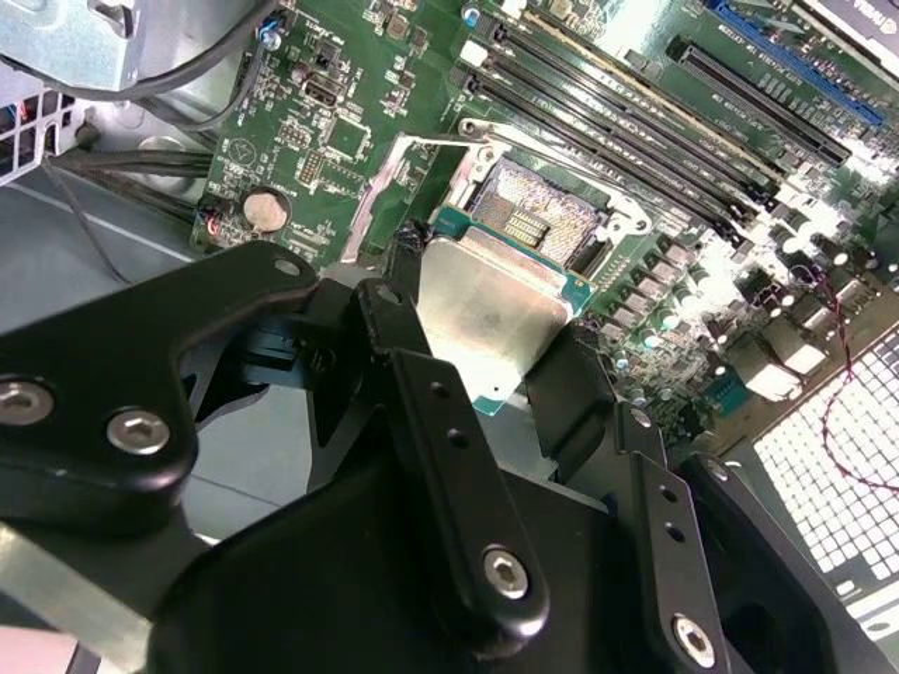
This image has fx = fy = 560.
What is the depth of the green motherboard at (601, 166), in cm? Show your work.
True size ≈ 29.1 cm
Opposite edges: (278, 34), (868, 275)
Size in the image = sqrt((868 - 278)^2 + (275 - 34)^2) = 637 px
Depth = focal length * true size / size in the image = 560 * 29.1 / 637 = 25.6 cm
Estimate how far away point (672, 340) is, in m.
0.303
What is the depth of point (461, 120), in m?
0.239
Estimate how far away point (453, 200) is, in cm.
25.4
